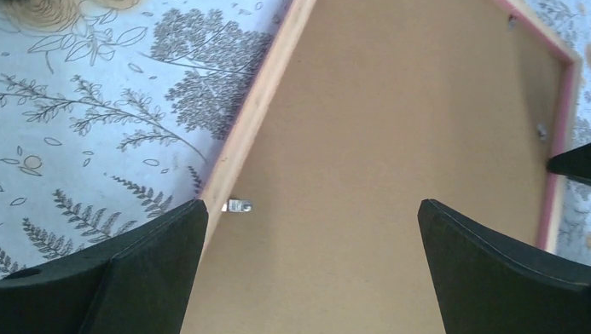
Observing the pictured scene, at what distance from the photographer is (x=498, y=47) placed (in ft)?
1.22

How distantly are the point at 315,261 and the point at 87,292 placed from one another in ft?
0.65

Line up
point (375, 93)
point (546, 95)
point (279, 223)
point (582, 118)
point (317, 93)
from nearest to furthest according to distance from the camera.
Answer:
point (279, 223) → point (317, 93) → point (375, 93) → point (546, 95) → point (582, 118)

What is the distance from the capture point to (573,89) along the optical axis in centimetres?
41.7

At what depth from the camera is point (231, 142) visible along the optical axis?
241mm

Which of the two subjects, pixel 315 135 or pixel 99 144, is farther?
pixel 315 135

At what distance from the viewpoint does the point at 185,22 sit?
0.25 meters

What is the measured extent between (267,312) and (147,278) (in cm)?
16.0

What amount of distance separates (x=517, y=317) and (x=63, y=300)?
0.292 feet

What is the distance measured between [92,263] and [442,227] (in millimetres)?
100

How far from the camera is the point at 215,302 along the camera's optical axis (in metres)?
0.23

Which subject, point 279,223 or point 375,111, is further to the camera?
point 375,111

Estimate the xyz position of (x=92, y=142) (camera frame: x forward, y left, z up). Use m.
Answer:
(0.218, 0.116, 0.014)

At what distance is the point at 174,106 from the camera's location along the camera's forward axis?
238mm

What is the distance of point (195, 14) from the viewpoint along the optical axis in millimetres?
249

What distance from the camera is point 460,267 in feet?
0.34

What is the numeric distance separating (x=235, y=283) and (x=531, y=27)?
42.3 centimetres

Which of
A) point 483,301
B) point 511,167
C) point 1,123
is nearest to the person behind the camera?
point 483,301

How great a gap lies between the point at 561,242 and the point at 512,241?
392 millimetres

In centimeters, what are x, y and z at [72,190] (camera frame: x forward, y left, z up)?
(21.1, 12.3, -1.3)

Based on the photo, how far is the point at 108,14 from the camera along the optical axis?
0.746 ft

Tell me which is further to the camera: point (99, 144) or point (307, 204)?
point (307, 204)

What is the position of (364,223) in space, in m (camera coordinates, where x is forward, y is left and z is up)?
(0.281, -0.054, -0.044)
